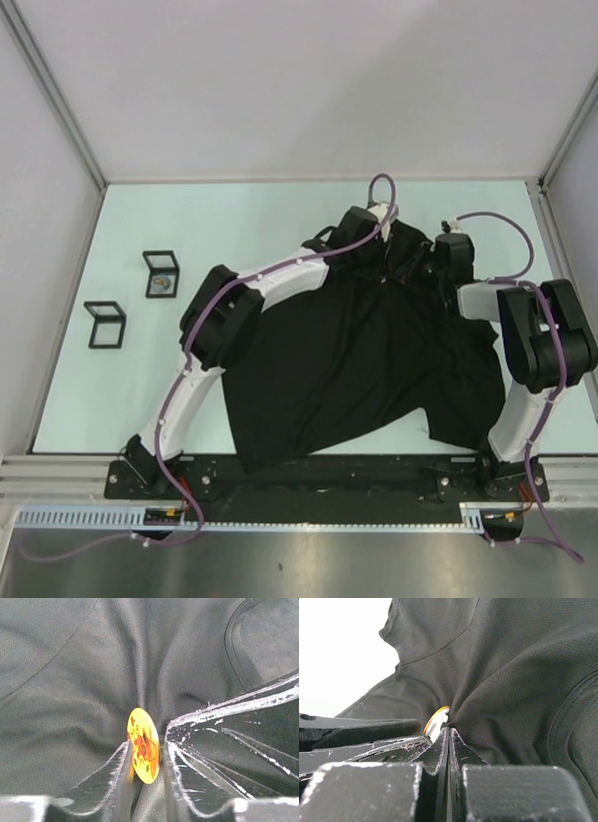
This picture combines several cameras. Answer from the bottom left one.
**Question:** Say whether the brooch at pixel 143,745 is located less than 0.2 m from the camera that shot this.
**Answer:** Yes

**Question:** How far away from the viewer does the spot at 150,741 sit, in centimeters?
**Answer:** Somewhere near 15.2 cm.

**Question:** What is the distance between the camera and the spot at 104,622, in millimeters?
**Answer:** Somewhere near 189 mm.

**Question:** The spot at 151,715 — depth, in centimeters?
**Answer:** About 19.1 cm.

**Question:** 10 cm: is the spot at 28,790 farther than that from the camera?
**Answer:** Yes

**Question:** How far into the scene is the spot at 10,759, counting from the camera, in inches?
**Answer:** Depth: 6.5 in.

